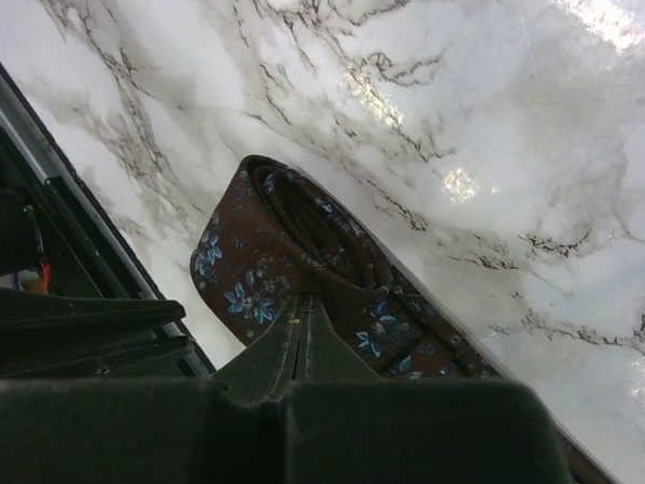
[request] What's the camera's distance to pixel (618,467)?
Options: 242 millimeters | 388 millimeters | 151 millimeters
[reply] 151 millimeters
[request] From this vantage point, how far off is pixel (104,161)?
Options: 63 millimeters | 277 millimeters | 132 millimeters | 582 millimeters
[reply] 277 millimeters
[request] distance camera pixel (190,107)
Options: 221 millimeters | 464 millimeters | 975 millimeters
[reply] 221 millimeters
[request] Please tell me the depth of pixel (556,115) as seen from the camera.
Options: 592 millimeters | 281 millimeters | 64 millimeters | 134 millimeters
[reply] 134 millimeters
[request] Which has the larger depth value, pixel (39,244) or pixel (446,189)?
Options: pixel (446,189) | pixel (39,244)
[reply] pixel (39,244)
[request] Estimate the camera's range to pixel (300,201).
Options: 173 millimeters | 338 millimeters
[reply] 173 millimeters
